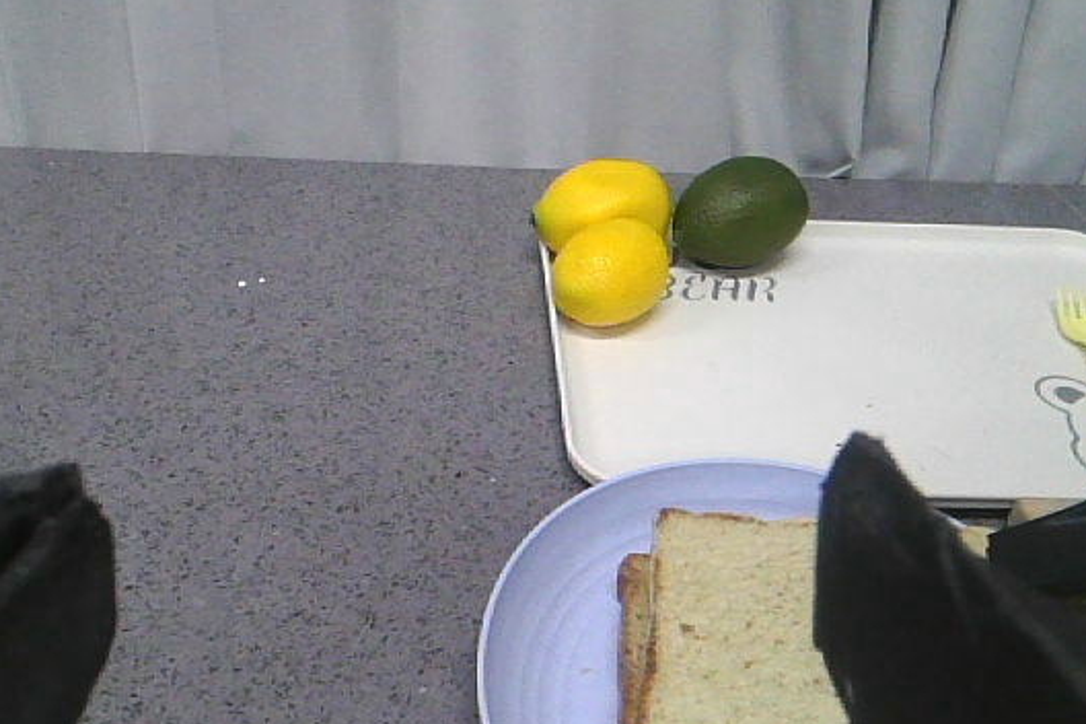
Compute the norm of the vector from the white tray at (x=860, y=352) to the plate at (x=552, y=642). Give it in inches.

Somewhere around 11.2in.

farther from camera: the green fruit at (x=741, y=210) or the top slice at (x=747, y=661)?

The green fruit sits farther back.

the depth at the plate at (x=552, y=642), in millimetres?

It's about 376mm away.

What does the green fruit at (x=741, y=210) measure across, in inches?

Around 3.2in, I'd say.

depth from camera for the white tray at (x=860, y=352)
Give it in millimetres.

Approximately 566mm.

